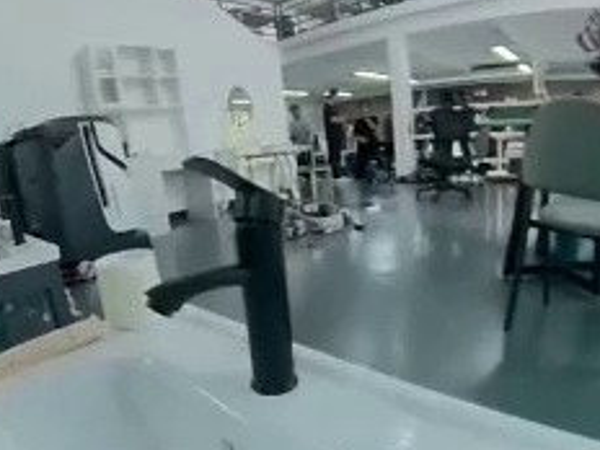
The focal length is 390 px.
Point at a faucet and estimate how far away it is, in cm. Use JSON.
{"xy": [259, 213], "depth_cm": 29.8}
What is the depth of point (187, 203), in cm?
441.9
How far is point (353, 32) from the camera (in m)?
5.753
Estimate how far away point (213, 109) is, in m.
4.414
